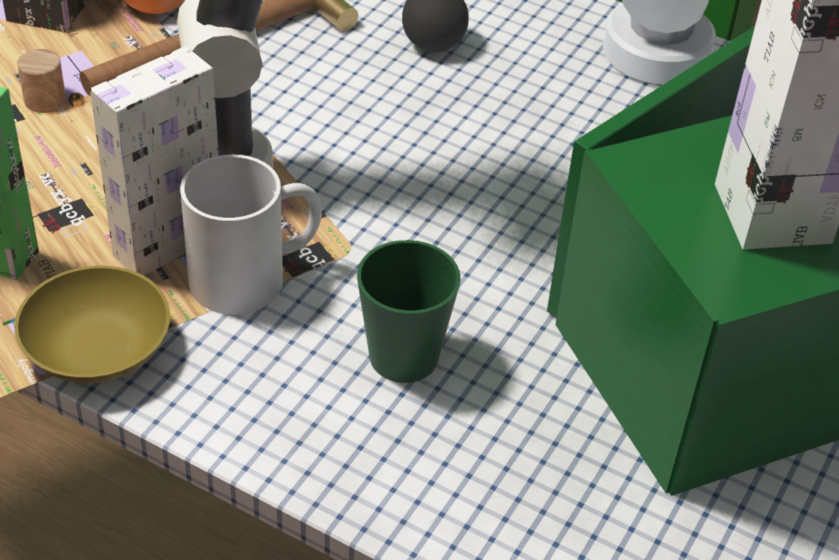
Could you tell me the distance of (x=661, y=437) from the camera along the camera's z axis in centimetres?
106.8

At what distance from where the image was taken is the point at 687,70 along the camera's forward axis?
1.146 metres

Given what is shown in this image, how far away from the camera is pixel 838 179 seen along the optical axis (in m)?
0.967

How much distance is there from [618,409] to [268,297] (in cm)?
29.9

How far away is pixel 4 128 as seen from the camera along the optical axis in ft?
3.672

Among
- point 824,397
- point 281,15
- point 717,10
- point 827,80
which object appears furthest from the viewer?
point 717,10

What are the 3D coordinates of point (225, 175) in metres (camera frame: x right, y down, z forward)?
(-0.157, -0.085, 1.182)

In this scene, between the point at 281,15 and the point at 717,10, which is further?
the point at 717,10

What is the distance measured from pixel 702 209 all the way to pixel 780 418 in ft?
0.557

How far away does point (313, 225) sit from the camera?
120.3 centimetres

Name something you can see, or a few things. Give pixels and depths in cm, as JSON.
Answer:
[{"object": "cup", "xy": [406, 288], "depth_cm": 115.6}, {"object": "nut", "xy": [76, 99], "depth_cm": 137.6}]

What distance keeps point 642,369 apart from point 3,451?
1.287 m

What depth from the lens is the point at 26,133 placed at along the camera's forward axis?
1.339 m

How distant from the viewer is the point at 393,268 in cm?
114.2

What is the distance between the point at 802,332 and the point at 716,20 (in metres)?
1.530

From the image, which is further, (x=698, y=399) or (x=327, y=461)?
(x=327, y=461)

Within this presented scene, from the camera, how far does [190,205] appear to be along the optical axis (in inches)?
44.36

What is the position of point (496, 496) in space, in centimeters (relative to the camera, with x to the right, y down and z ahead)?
(5.7, 16.0, 107.5)
